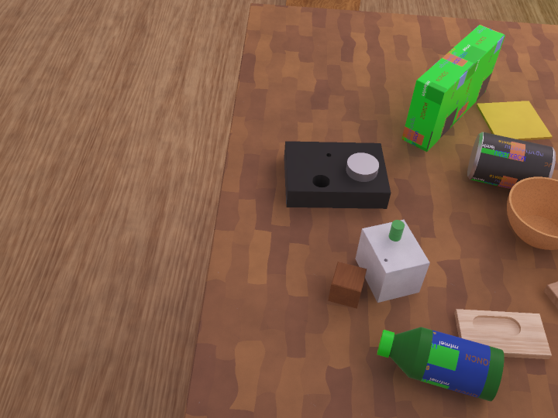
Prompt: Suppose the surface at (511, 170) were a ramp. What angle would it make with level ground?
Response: ~66°

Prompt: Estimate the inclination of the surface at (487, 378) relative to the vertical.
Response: ~46°

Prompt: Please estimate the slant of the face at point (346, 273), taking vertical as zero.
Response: ~90°

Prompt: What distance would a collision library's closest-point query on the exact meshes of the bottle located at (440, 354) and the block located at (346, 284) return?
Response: ~2.2 inches

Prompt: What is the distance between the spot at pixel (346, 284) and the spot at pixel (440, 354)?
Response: ~5.6 inches

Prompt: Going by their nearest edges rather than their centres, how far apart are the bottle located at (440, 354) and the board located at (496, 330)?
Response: ~0.4 inches

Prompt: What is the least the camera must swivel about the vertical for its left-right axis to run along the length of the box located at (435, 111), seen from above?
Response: ~52°

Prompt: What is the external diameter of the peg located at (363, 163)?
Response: ~1.8 inches

